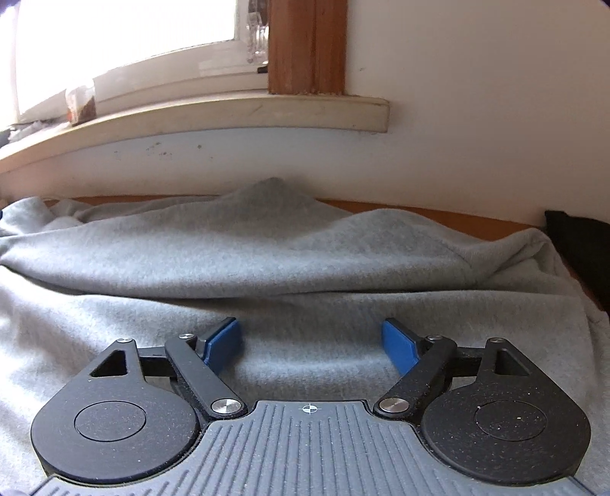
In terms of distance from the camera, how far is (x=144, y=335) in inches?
4.76

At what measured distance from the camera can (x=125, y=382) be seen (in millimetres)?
60

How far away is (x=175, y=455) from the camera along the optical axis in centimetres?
4.1

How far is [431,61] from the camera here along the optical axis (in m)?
0.20

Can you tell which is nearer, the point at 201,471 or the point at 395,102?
the point at 201,471

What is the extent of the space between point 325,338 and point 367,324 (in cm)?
2.2

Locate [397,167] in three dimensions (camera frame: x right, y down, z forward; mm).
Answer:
(90, -94, 273)

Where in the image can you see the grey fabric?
(267, 259)

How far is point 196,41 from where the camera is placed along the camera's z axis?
0.27 m

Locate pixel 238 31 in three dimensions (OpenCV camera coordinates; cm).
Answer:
(-8.6, -28.0, 26.1)

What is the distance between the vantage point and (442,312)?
0.451 feet

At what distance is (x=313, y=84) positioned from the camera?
228 mm

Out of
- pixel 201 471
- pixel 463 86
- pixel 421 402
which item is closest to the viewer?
pixel 201 471

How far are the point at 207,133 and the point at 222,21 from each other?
0.16 meters

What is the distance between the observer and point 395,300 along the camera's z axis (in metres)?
0.14

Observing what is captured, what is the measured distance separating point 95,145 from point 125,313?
28.5 centimetres

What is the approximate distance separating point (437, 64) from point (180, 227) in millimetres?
267

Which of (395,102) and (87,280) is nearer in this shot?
(87,280)
